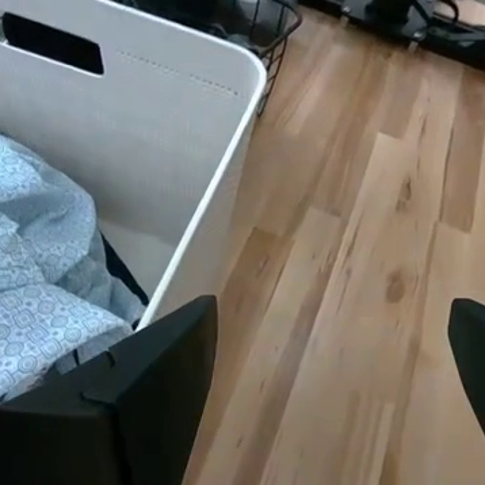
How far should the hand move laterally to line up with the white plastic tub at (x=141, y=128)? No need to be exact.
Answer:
left: 12 cm
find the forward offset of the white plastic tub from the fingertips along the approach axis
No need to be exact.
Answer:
roughly 22 cm
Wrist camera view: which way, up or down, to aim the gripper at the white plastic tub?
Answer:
up
